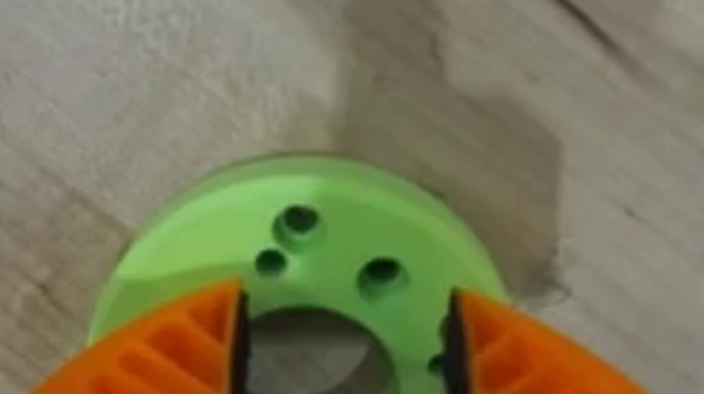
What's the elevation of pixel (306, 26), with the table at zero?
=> Its height is 0.0 inches.
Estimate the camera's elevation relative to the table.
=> It's 8.2 inches up.
